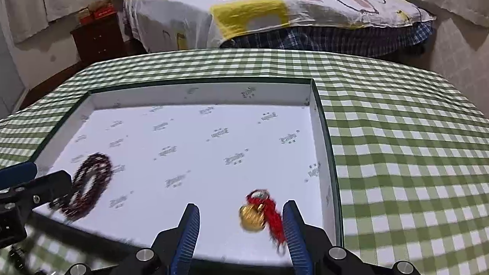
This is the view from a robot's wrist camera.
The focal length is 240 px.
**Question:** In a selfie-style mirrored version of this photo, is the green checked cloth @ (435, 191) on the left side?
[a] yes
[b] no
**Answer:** [a]

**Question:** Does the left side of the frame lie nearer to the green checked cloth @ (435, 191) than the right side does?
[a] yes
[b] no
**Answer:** [b]

